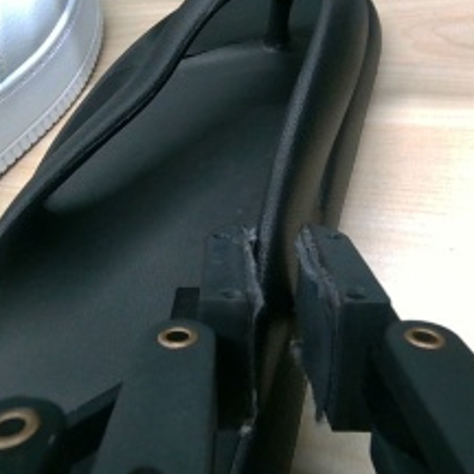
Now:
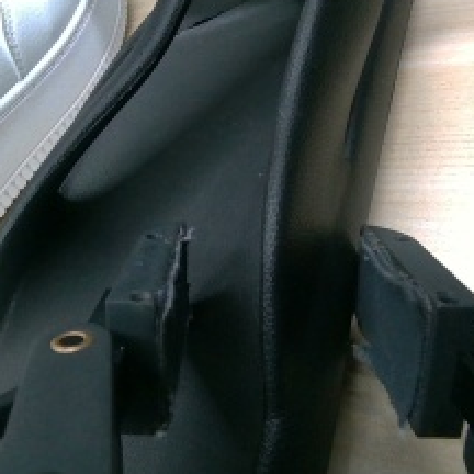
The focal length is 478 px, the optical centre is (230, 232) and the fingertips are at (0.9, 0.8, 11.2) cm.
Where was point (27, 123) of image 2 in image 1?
[0, 125]
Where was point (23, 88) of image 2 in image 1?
[0, 91]
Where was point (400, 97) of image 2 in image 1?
[359, 147]
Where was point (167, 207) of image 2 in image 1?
[150, 229]
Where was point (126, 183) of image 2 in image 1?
[107, 201]
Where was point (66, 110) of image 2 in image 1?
[38, 117]
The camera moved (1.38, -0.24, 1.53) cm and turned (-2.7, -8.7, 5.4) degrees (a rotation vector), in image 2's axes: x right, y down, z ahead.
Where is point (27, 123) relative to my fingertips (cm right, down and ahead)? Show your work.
Match in image 1: (0, 125)
Lens distortion: small
With the camera's turn undone = (0, 125) rotated by (2.7, 8.7, -5.4) degrees = (73, 126)
Shift in x = 73 − 27 = 46 px
Pixels from centre = 73 − 230 = -157 px
Depth = (focal length × move right − pixels from centre × move ahead) ÷ shift = (478 × 1.38 − (-157) × 1.53) ÷ 46 = (659.64 − (-240.21)) ÷ 46 = 899.85 ÷ 46 = 19.6 cm
Right of the camera = (x − centre x) × depth ÷ focal length = (27 − 230) × 19.6 ÷ 478 = -8.3 cm
Down from the camera = (y − centre y) × depth ÷ focal length = (123 − 232) × 19.6 ÷ 478 = -4.5 cm
From the fingertips = (right, down, depth) − fingertips = (-8.3, -4.5, 19.6) − (0.9, 0.8, 11.2) = (-9.2, -5.3, 8.4) cm
Between the fingers? no
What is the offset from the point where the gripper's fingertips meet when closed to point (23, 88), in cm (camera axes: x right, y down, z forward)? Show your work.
Match in image 1: (0, 91)
Lens distortion: small
With the camera's turn undone = (0, 91) rotated by (2.7, 8.7, -5.4) degrees = (69, 94)
Shift in x = 69 − 23 = 46 px
Pixels from centre = 69 − 230 = -161 px
Depth = (focal length × move right − pixels from centre × move ahead) ÷ shift = (478 × 1.38 − (-161) × 1.53) ÷ 46 = (659.64 − (-246.33)) ÷ 46 = 905.97 ÷ 46 = 19.7 cm
Right of the camera = (x − centre x) × depth ÷ focal length = (23 − 230) × 19.7 ÷ 478 = -8.5 cm
Down from the camera = (y − centre y) × depth ÷ focal length = (88 − 232) × 19.7 ÷ 478 = -5.9 cm
From the fingertips = (right, down, depth) − fingertips = (-8.5, -5.9, 19.7) − (0.9, 0.8, 11.2) = (-9.4, -6.7, 8.5) cm
Between the fingers? no
